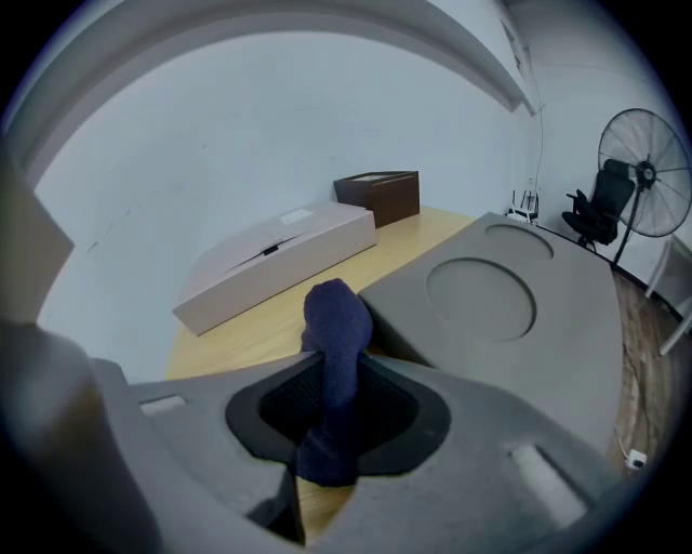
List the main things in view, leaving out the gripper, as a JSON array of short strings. ["dark blue fabric item", "white box", "brown box", "grey block with recesses", "wooden table", "standing fan", "black office chair", "white wall"]
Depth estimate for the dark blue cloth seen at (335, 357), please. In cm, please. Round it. ~10cm
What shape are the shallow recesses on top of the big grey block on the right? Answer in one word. Round
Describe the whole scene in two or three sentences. A grey gripper with black pads is closed around a dark blue, soft-looking fabric item above a light wooden table. On the table are a pale, flat box, a brown box and a large grey block with recesses in its top. White walls surround the table, and a large standing fan and a black office chair are in the background on the right.
